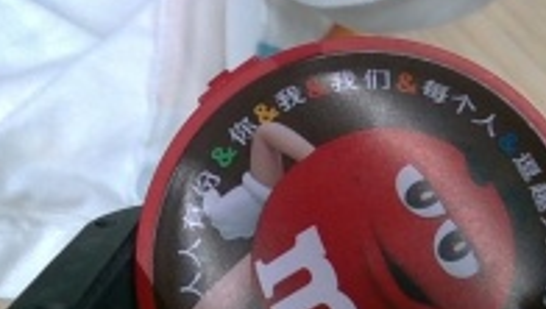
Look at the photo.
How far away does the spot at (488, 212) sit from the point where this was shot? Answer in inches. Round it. Depth: 3 inches.
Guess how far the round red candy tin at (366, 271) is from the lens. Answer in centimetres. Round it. Roughly 8 centimetres from the viewpoint.
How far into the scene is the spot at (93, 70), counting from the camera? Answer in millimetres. The depth is 226 millimetres.
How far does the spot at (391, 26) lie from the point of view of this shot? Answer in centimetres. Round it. I'd say 22 centimetres.
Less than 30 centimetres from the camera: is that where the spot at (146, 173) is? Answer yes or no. Yes.
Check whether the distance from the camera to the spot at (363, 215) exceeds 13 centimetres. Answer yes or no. No.
